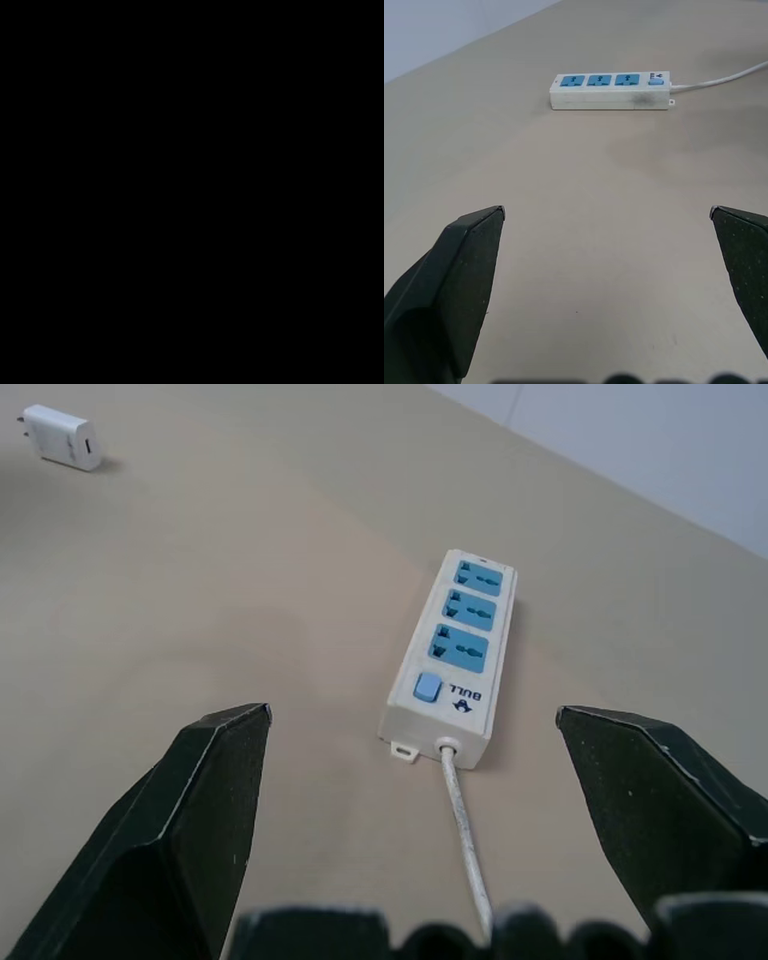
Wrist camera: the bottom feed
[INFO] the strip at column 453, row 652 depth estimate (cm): 27.0
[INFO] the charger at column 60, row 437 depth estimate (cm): 37.9
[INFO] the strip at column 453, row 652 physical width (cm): 5.4
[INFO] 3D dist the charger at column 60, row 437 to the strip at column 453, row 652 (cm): 36.5
